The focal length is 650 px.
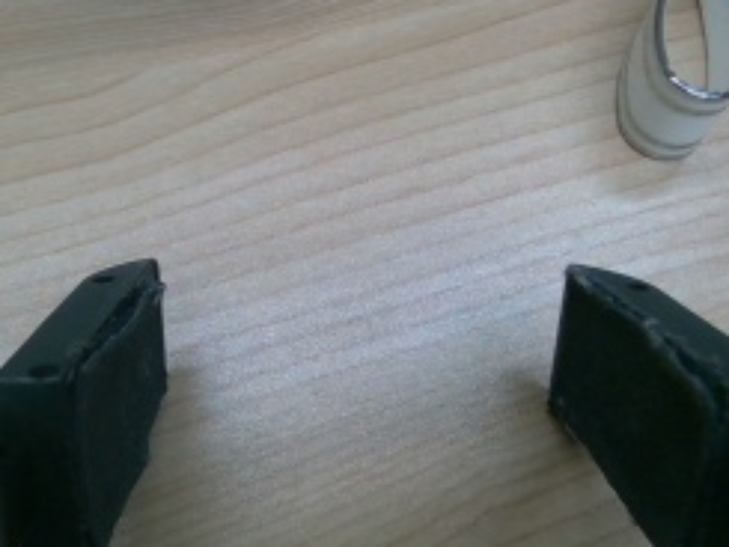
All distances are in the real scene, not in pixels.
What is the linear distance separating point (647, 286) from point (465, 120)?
0.207ft

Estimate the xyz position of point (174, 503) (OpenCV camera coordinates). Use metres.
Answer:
(-0.029, 0.035, 0.095)

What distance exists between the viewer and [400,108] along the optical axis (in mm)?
139

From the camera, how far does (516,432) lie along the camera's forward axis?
0.347 feet

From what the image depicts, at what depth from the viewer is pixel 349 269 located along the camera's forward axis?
118 millimetres

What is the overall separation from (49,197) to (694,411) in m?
0.11

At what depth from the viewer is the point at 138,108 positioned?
0.13 meters

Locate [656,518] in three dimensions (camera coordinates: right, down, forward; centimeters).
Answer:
(3.2, 2.7, 7.4)

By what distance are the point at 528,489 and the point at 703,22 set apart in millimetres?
124

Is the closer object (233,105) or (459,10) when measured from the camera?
(233,105)

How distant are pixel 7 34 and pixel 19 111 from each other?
2.6 centimetres

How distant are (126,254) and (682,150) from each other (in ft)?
0.37

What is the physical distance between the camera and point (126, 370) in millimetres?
74

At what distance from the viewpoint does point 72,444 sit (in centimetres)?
6.1

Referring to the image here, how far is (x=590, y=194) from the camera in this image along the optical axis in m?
0.13

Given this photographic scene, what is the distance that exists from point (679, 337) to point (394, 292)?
2.04 inches

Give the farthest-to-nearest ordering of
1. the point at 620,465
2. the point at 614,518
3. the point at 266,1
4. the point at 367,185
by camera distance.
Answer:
the point at 266,1
the point at 367,185
the point at 614,518
the point at 620,465

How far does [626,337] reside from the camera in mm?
79

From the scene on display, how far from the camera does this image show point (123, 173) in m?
0.12

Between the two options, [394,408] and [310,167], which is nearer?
[394,408]

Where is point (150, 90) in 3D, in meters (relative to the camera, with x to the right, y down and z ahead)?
(-0.047, -0.040, 0.136)

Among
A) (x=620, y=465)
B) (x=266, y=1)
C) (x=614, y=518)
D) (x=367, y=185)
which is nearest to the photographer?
(x=620, y=465)

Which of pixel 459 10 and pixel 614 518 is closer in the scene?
pixel 614 518
